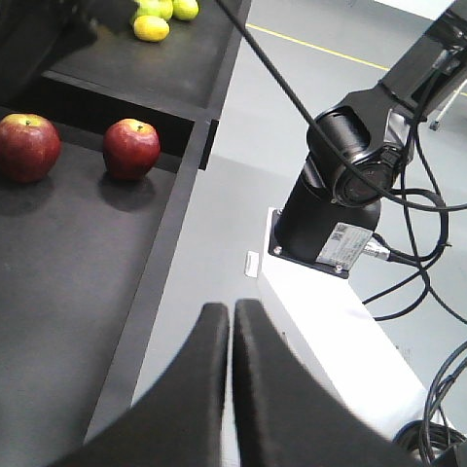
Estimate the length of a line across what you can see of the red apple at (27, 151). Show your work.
True size ≈ 8.4 cm
Opposite edges: (27, 114), (27, 182)
Size in pixels = 182 − 114 = 68 px
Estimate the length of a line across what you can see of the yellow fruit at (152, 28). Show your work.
True size ≈ 7.7 cm
Opposite edges: (133, 28), (168, 28)
Size in pixels = 168 − 133 = 35 px
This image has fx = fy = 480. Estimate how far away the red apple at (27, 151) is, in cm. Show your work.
Depth = focal length × true size ÷ size in pixels = 480 × 8.4 ÷ 68 = 59.3 cm
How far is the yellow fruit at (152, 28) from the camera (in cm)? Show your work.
Depth = focal length × true size ÷ size in pixels = 480 × 7.7 ÷ 35 = 105.6 cm
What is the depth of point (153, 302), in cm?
45.3
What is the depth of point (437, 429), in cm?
41.0
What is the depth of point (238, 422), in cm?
9.3
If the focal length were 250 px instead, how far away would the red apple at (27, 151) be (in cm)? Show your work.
Depth = focal length × true size ÷ size in pixels = 250 × 8.4 ÷ 68 = 30.9 cm
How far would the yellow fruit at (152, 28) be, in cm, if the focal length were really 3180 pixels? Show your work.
Depth = focal length × true size ÷ size in pixels = 3180 × 7.7 ÷ 35 = 699.6 cm
